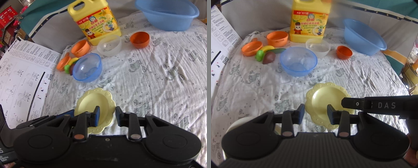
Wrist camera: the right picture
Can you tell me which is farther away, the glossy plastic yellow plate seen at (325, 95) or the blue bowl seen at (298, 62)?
blue bowl
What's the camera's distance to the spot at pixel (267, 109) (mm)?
201
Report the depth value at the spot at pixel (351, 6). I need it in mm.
388
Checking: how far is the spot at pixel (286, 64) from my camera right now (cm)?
27.3
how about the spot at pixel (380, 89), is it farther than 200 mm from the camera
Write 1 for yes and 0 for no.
1
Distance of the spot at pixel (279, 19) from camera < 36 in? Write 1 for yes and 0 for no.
1
